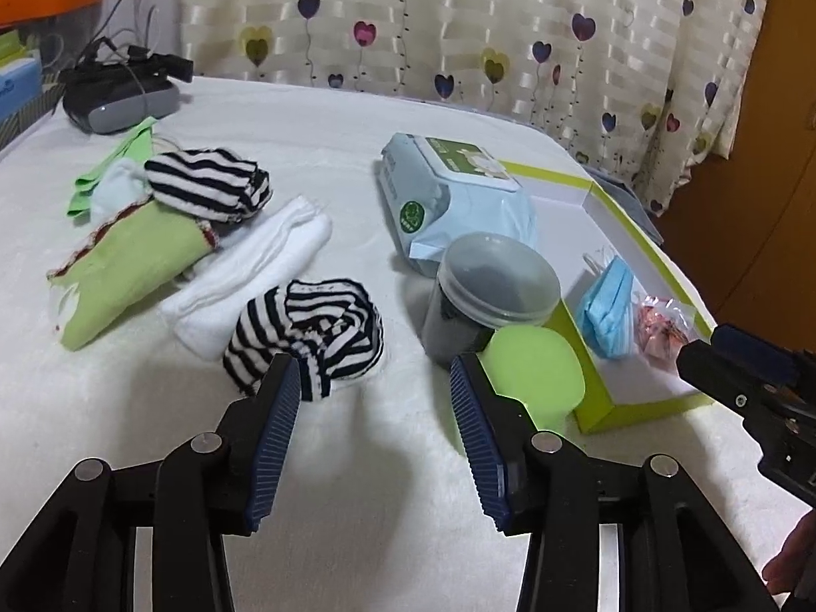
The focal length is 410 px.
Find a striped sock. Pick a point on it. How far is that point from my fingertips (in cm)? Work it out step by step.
Where the fingertips would meet: at (371, 364), depth ≈ 13.1 cm
Striped sock: at (309, 331), depth ≈ 19.6 cm
Ahead = object depth - fingertip depth = 19.6 - 13.1 = 6.5 cm
Right of the fingertips ≈ -3.0 cm
Down from the fingertips ≈ 0.1 cm
Straight-line distance = √(ahead² + right² + down²) = √(6.5² + (-3.0)² + 0.1²) = 7.2 cm
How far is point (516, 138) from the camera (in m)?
0.564
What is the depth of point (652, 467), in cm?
6.1
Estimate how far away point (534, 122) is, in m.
0.829
